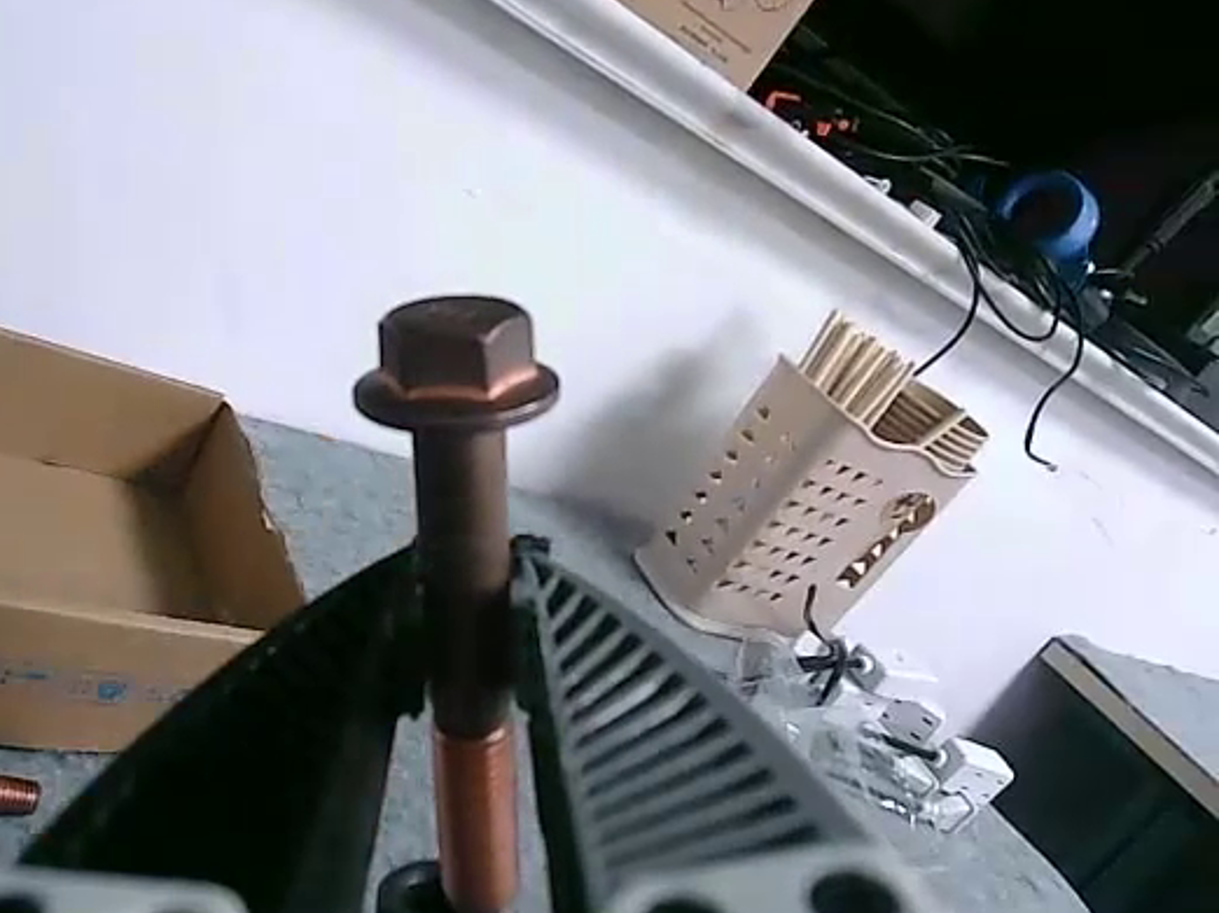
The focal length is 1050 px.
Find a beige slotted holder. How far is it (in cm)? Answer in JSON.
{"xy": [823, 493], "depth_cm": 66.2}
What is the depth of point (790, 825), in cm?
8.6
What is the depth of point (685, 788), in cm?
9.1
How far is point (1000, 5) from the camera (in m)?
0.920
